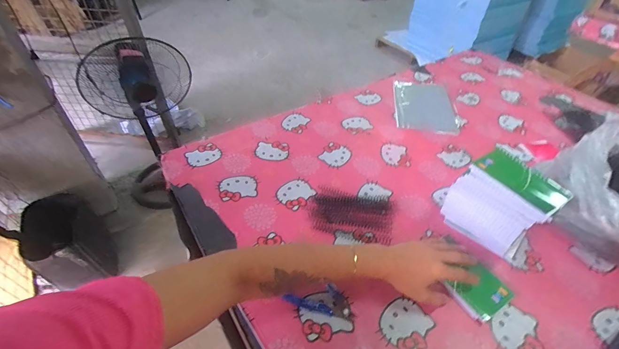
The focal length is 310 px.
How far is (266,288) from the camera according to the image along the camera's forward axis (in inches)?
15.95

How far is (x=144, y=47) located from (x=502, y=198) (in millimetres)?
1399

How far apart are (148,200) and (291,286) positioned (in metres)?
1.687

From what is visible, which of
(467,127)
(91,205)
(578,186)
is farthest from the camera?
(91,205)

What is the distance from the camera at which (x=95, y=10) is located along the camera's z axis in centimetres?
167.9

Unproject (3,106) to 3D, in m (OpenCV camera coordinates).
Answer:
(-1.068, -0.239, 1.088)

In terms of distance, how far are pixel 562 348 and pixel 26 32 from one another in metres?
2.393

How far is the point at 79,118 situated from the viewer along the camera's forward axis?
2.099 m

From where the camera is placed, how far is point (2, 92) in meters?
1.065

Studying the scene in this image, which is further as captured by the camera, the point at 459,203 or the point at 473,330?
the point at 459,203

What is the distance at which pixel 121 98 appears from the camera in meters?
1.418

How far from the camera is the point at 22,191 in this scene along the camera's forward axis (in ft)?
4.335

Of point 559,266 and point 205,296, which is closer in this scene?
point 205,296

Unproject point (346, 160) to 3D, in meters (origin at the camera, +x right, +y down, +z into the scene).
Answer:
(0.089, -0.034, 0.753)

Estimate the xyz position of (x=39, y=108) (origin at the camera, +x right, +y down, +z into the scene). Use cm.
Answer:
(-99.9, -24.4, 115.0)

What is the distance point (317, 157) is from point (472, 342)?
1.542ft

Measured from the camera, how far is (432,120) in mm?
888

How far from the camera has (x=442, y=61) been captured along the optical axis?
1180 millimetres

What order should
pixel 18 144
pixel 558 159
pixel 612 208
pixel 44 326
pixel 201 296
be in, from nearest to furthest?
pixel 44 326, pixel 201 296, pixel 612 208, pixel 558 159, pixel 18 144

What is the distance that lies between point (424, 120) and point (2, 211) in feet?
5.356

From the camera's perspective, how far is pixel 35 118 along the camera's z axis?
3.850 feet

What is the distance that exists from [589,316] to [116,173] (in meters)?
2.624

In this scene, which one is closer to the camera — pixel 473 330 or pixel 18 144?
pixel 473 330
